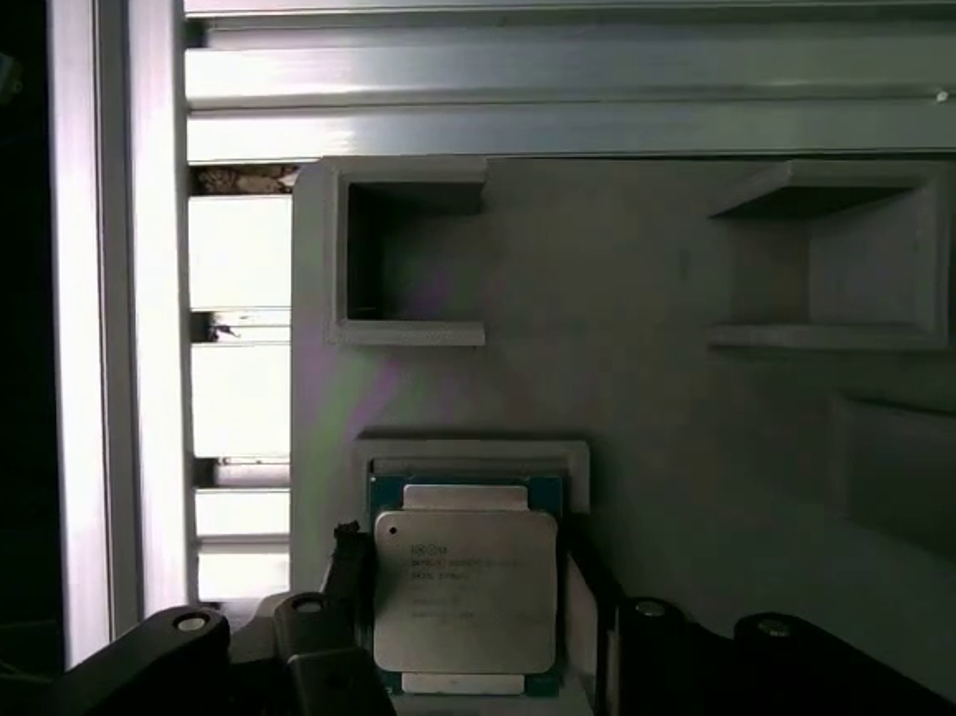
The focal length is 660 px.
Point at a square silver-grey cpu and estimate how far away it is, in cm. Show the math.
Location: (465, 587)
Edges: (465, 511), (465, 673)
Size in pixels = 673 - 511 = 162 px
Actual size ≈ 3.9 cm
Distance from the camera = focal length * actual size / size in pixels = 660 * 3.9 / 162 = 15.9 cm
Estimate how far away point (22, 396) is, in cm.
100.5
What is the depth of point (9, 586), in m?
1.021
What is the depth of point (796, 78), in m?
0.175
